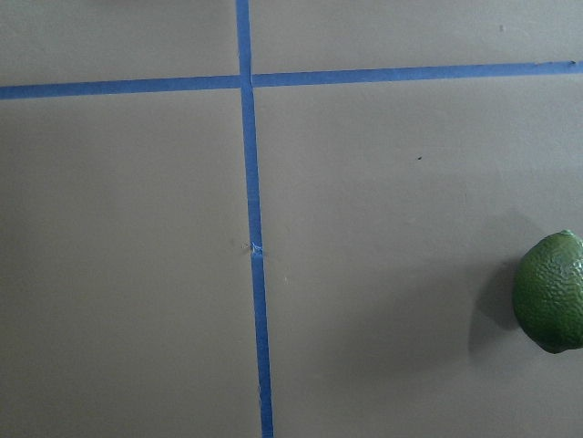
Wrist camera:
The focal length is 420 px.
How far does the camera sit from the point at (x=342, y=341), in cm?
Close to 35cm.
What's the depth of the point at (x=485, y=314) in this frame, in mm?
Maybe 356mm.
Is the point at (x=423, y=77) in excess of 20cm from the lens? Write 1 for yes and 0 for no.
1
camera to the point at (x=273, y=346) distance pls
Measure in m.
It's roughly 0.35m from the lens.
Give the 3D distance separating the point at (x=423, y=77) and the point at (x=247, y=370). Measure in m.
~0.28m
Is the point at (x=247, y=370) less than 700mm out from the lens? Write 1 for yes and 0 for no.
1
